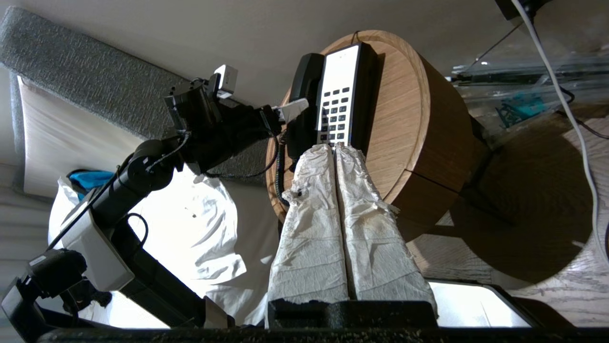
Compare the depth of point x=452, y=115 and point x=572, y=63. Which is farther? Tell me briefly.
Between point x=452, y=115 and point x=572, y=63, the one lying at greater depth is point x=572, y=63.

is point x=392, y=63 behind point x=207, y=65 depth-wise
nope

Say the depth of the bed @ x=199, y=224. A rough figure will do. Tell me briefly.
The bed @ x=199, y=224 is at a depth of 90 centimetres.

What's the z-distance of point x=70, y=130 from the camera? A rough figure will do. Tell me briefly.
From the lens, point x=70, y=130 is about 91 centimetres away.

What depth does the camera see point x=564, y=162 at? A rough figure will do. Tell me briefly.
Measured from the camera, point x=564, y=162 is 77 centimetres away.

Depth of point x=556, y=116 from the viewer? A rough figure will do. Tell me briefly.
Point x=556, y=116 has a depth from the camera of 81 centimetres.

